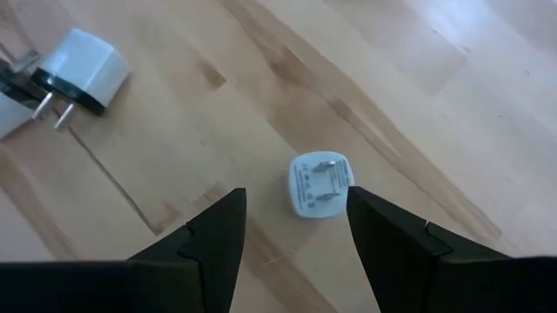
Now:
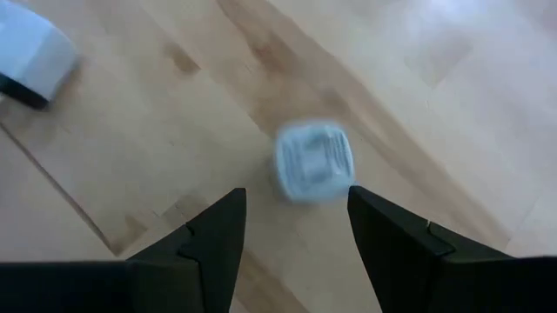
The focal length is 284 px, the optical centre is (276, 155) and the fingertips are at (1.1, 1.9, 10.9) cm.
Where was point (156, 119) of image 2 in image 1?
[189, 124]
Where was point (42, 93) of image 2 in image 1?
[102, 102]
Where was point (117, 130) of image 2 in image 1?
[158, 133]
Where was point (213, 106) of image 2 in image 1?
[236, 113]
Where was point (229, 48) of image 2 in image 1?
[249, 63]
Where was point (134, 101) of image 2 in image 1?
[171, 108]
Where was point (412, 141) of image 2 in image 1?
[411, 145]
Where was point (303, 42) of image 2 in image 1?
[313, 57]
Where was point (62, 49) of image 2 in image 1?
[118, 68]
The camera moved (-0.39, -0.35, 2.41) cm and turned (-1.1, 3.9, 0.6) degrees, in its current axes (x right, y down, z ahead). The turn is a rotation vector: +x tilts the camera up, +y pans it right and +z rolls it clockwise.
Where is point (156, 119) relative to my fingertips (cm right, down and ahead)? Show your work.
In image 1: (189, 124)
Lens distortion: small
Corrected for the turn = (189, 124) rotated by (1.1, -3.9, -0.6) degrees = (167, 119)
Parallax in x = 167 - 156 = 11 px
Pixels from centre = 167 - 276 = -109 px
Depth = (focal length × move right - pixels from centre × move ahead) / parallax = (284 × (-0.39) - (-109) × 2.41) / 11 = (-110.76 - (-262.69)) / 11 = 151.93 / 11 = 13.8 cm
Right of the camera = (x - centre x) × depth / focal length = (156 - 276) × 13.8 / 284 = -5.8 cm
Down from the camera = (y - centre y) × depth / focal length = (119 - 155) × 13.8 / 284 = -1.7 cm
From the fingertips = (right, down, depth) - fingertips = (-5.8, -1.7, 13.8) - (1.1, 1.9, 10.9) = (-6.9, -3.6, 2.9) cm
Between the fingers? no
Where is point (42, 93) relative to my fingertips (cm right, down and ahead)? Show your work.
In image 1: (102, 102)
Lens distortion: small
Corrected for the turn = (102, 102) rotated by (1.1, -3.9, -0.6) degrees = (73, 96)
Parallax in x = 73 - 42 = 31 px
Pixels from centre = 73 - 276 = -203 px
Depth = (focal length × move right - pixels from centre × move ahead) / parallax = (284 × (-0.39) - (-203) × 2.41) / 31 = (-110.76 - (-489.23)) / 31 = 378.47 / 31 = 12.2 cm
Right of the camera ≈ -10.2 cm
Down from the camera ≈ -2.7 cm
From the fingertips = (right, down, depth) - fingertips = (-10.2, -2.7, 12.2) - (1.1, 1.9, 10.9) = (-11.3, -4.6, 1.3) cm
Between the fingers? no
